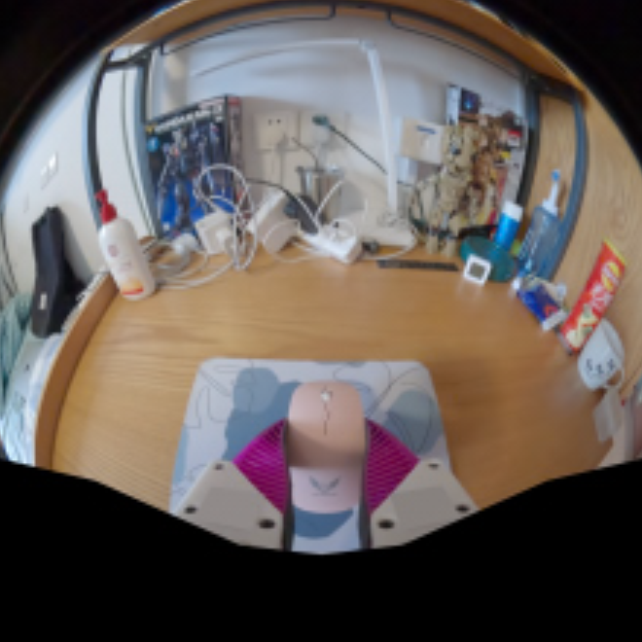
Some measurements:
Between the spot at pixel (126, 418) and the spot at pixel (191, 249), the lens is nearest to the spot at pixel (126, 418).
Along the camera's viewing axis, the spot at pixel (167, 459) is 0.194 meters out.
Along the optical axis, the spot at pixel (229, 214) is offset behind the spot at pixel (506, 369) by 0.175 meters.
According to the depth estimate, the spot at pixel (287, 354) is 0.291 meters from the camera.
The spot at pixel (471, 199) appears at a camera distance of 0.429 meters.
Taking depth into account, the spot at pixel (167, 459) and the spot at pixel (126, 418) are 0.083 meters apart.
